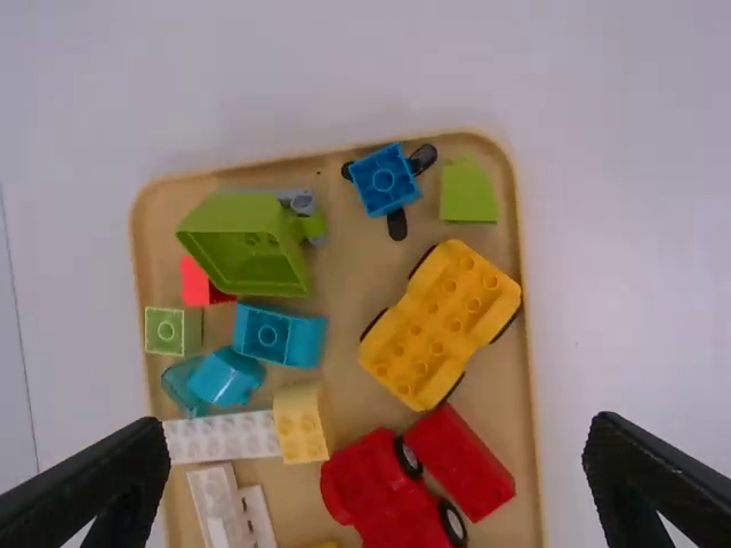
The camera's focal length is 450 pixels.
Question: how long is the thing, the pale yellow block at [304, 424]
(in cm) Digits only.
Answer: 5.0

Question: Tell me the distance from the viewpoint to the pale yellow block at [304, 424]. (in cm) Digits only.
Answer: 28.2

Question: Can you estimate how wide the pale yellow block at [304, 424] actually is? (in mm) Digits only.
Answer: 34

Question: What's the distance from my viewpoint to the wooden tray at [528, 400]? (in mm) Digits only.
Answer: 268

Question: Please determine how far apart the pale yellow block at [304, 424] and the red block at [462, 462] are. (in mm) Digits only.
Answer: 99

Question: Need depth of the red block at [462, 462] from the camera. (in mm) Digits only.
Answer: 260

